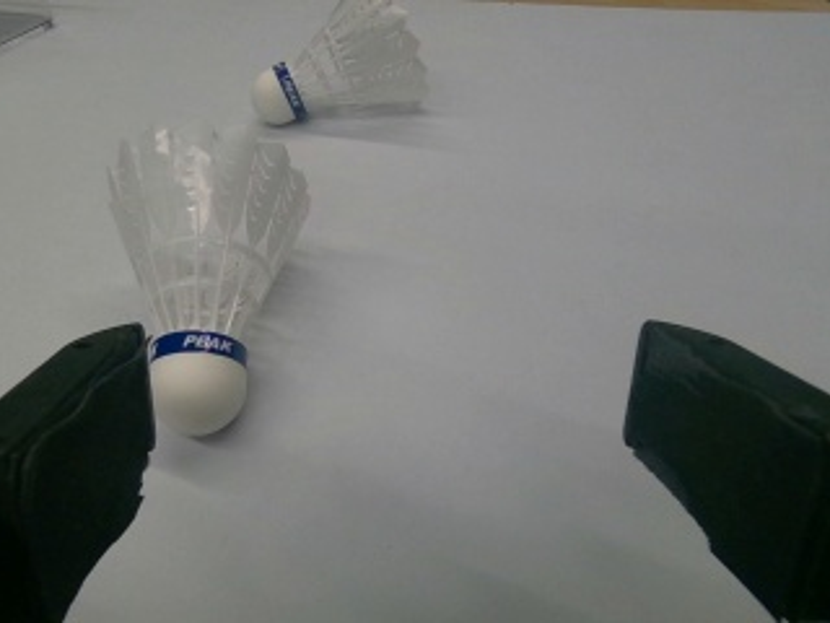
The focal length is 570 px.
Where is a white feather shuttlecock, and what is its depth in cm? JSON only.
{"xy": [359, 71], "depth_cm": 25.5}
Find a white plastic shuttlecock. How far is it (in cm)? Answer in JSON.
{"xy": [206, 188], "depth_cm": 15.2}
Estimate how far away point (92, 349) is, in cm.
7.9
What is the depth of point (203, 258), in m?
0.151
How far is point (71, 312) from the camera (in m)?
0.194
